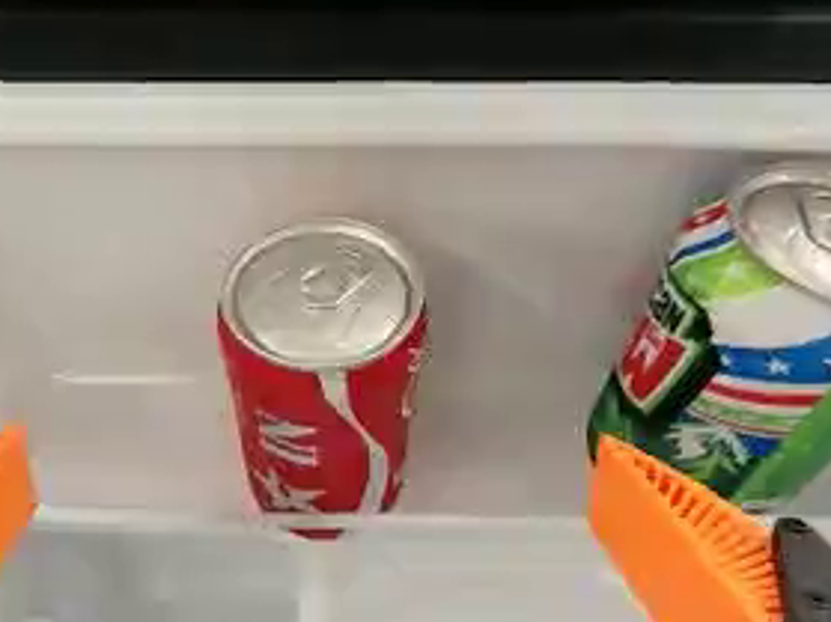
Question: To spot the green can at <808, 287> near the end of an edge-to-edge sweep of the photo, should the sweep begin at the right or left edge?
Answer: Left

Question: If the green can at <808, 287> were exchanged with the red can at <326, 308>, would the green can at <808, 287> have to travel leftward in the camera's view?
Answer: Yes

